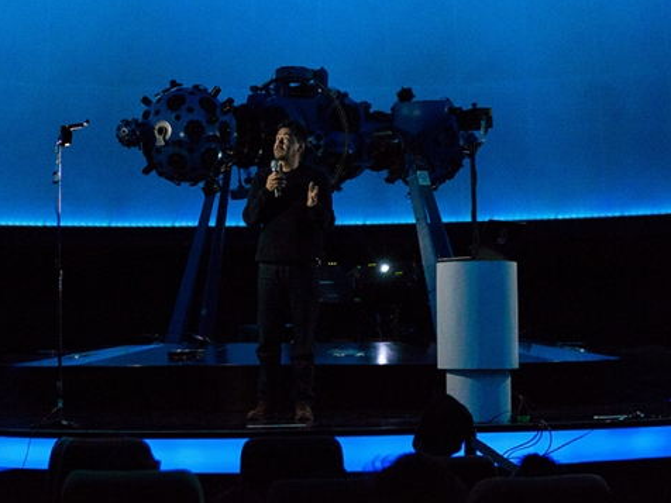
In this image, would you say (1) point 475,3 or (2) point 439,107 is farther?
(1) point 475,3

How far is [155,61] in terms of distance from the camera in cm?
1516

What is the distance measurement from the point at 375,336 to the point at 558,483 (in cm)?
1208

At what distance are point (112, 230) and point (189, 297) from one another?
6.08 metres

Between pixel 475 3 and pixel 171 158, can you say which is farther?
pixel 475 3

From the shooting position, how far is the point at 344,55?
15.4 m

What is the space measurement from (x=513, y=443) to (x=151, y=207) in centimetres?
1039

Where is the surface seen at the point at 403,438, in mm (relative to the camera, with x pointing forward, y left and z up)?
(6439, -429, -1177)

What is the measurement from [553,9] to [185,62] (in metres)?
5.57

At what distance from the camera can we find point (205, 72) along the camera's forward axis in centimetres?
1528

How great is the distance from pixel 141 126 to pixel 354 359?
2995 millimetres

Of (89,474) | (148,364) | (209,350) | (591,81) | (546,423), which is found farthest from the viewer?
(591,81)

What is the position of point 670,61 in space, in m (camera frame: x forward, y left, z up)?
(14.69, -4.88, 2.78)

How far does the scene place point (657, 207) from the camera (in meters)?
15.4

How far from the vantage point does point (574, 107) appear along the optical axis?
15201 millimetres

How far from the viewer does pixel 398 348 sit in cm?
1022

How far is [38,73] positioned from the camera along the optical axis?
49.2 ft

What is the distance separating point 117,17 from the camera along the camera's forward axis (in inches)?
589

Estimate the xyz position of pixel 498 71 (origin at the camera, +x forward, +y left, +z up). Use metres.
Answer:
(15.27, -2.48, 2.75)

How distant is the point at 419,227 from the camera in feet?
32.3

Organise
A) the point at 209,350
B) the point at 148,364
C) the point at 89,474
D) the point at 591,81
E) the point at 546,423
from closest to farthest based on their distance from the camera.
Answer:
the point at 89,474
the point at 546,423
the point at 148,364
the point at 209,350
the point at 591,81

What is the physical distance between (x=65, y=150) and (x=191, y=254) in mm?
6495

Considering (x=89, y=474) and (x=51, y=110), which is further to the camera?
(x=51, y=110)
